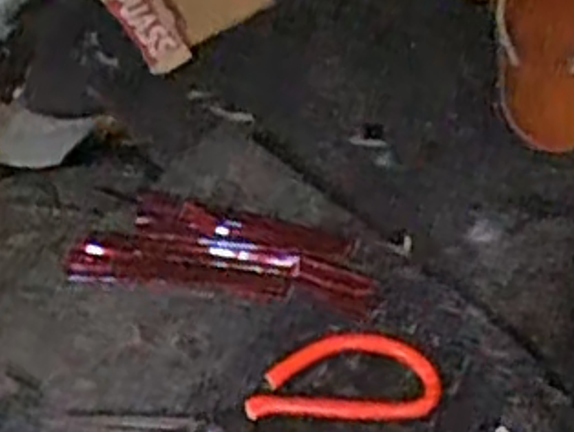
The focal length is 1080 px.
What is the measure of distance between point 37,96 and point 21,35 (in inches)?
1.89

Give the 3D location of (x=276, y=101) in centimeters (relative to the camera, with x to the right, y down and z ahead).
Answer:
(-0.7, -8.4, 79.6)

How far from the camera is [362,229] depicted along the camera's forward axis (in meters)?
0.702

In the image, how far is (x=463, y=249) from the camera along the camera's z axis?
721 millimetres

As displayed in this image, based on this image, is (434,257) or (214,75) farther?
(214,75)

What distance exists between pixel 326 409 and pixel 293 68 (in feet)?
0.971

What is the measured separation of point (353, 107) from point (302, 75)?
5.0cm

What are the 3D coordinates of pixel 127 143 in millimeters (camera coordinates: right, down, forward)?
(-116, -53, 792)

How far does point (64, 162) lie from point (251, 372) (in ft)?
0.804

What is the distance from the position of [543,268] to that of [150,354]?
0.871 feet

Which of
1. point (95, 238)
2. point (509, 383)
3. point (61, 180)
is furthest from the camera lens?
point (61, 180)

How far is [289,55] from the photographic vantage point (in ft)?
2.670

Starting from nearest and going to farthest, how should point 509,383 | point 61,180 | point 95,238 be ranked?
point 509,383 < point 95,238 < point 61,180

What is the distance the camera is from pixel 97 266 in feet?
2.234

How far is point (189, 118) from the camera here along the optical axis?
797mm

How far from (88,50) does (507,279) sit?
0.370 meters

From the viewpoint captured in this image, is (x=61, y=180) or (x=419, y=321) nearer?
(x=419, y=321)

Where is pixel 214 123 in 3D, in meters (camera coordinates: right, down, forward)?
(-0.052, -0.067, 0.785)

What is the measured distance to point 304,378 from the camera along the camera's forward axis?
630mm

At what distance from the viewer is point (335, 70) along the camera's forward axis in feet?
2.643

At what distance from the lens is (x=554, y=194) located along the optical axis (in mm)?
752

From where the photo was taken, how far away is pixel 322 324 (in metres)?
0.647

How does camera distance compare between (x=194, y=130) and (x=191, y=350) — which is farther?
(x=194, y=130)
